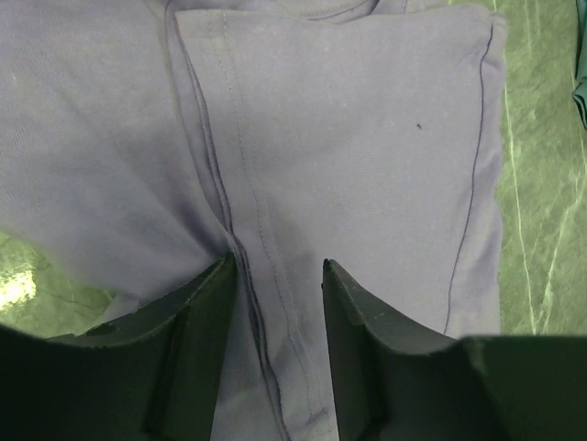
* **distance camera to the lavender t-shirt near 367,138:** 7.6 inches
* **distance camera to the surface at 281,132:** 6.6 inches
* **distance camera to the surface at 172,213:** 5.6 inches
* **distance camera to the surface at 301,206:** 6.8 inches
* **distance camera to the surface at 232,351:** 6.1 inches
